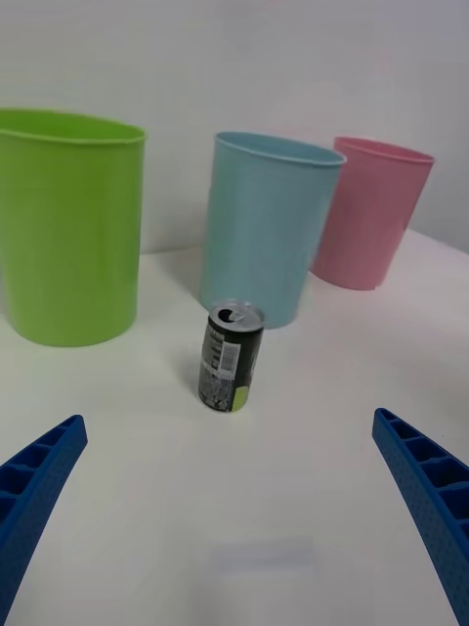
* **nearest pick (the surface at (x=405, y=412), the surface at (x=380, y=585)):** The surface at (x=380, y=585).
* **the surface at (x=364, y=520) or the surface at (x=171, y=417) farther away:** The surface at (x=171, y=417).
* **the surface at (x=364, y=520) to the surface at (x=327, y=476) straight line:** 0.04 meters.
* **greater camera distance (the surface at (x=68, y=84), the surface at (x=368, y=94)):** The surface at (x=368, y=94).
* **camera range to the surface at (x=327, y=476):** 0.33 meters.
